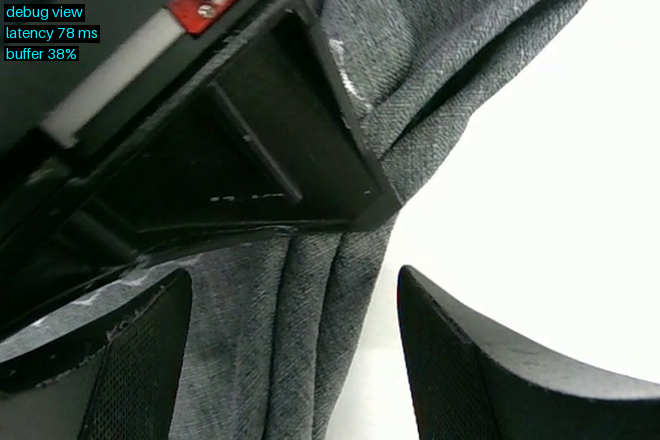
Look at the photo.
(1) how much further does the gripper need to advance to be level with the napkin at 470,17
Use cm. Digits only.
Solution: 5.8
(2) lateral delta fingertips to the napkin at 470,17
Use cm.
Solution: 5.3 to the right
